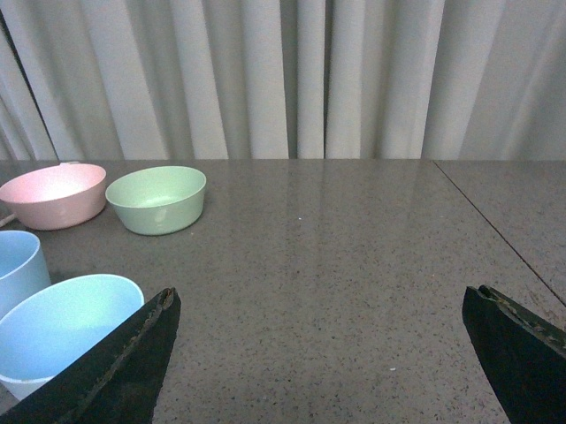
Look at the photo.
Prompt: My fingers vs the pink bowl at pixel (42, 207): how far apart, left to right?
Response: 28.5cm left

Prompt: Looking at the gripper, is the blue cup at pixel (24, 276) off to its left or its right?
Response: left

Prompt: Is 73cm more than the distance from the fingertips to the green bowl at pixel (146, 212)?
Response: yes

Prompt: How much does the wrist need to advance for the fingertips to be even with the blue cup at pixel (24, 276)?
Response: 11.1cm

Prompt: Along the gripper's axis, how far is the pink bowl at pixel (42, 207) ahead of the jaws?
Response: 27.4cm

